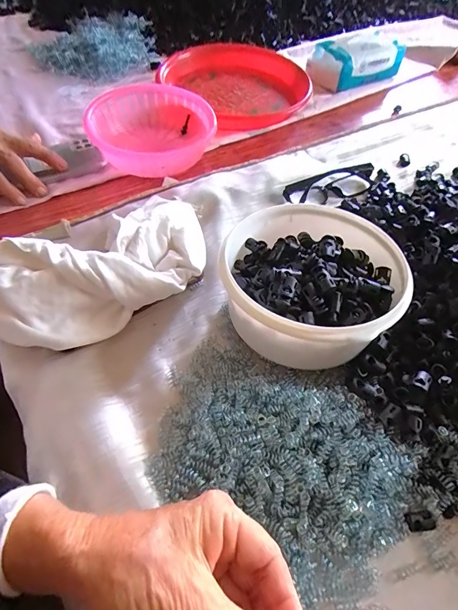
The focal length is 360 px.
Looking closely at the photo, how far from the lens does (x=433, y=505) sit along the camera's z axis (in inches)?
10.76

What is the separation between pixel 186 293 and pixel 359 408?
203 millimetres

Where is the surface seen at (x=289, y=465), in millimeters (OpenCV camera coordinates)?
(46, 120, 274)

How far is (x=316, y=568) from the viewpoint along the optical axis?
0.252 metres

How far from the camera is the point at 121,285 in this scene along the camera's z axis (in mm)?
334

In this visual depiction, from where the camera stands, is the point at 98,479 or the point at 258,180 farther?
the point at 258,180

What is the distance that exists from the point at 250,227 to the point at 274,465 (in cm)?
21.5

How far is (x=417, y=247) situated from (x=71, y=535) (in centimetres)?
37.2

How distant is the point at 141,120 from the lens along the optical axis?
58.7cm

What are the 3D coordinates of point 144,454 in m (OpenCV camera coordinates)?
(-0.069, 0.121, 0.293)

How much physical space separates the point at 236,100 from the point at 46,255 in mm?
487

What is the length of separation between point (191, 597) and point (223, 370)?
0.178m

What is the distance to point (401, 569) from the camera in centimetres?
25.9

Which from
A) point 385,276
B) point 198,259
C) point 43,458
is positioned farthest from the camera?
point 198,259

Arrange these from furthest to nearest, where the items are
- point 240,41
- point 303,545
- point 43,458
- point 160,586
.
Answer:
point 240,41, point 43,458, point 303,545, point 160,586

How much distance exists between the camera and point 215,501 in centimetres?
20.9

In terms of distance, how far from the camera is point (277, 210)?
0.359m

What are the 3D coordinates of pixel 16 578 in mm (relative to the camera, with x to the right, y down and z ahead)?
(-116, 150, 199)

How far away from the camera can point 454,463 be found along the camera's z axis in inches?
10.89

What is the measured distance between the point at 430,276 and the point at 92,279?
313 millimetres

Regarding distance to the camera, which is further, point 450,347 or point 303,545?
point 450,347

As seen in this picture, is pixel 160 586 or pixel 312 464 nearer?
pixel 160 586

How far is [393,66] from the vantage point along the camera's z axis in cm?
68.4
